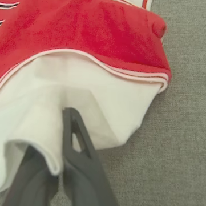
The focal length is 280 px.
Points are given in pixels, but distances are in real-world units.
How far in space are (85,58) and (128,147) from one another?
0.186ft

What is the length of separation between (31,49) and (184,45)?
0.345 feet

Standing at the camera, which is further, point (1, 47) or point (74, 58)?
point (1, 47)

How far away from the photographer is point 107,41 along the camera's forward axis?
0.582ft

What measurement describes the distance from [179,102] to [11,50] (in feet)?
0.38

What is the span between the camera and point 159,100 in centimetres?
17.7

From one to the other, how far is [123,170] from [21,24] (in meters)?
0.13

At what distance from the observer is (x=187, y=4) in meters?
0.22

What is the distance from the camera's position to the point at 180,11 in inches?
8.62

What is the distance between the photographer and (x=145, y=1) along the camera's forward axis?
0.741 feet

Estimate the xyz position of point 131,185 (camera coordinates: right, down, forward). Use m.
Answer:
(0.014, 0.043, 0.154)

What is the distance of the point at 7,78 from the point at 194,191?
0.394 ft

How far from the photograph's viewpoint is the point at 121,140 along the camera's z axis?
15.5 centimetres

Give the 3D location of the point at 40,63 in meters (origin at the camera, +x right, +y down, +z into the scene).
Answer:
(-0.037, -0.023, 0.161)

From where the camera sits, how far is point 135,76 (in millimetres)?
163

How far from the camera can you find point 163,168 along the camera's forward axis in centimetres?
15.6

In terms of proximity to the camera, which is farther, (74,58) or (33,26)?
(33,26)

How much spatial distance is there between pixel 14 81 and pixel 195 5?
5.95 inches

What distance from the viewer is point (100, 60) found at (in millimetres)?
166

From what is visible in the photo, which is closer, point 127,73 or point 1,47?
point 127,73

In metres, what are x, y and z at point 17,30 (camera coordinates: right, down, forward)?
(-0.062, -0.054, 0.197)
